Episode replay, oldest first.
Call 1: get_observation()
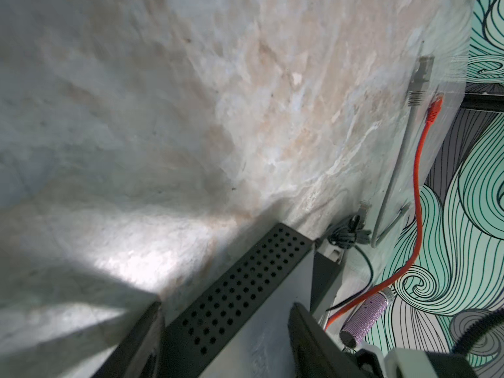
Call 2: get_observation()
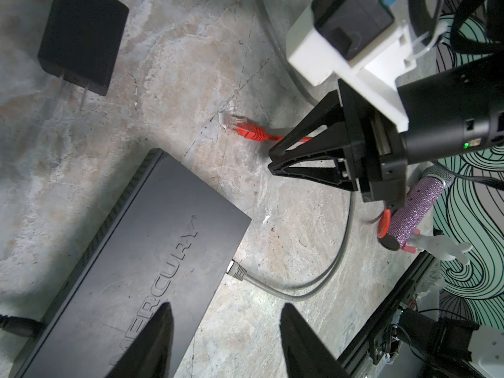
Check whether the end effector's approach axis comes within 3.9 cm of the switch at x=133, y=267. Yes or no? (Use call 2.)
no
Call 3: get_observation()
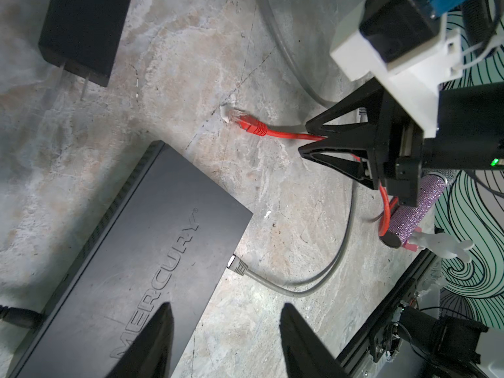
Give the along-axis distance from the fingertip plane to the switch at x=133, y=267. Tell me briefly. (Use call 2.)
Estimated 5.2 cm.
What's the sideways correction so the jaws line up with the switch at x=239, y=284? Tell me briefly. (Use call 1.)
0.8 cm to the right, roughly.
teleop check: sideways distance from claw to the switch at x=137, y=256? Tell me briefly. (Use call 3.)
Approximately 5.9 cm to the left.
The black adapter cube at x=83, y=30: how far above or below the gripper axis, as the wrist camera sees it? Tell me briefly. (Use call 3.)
About 10.4 cm up.
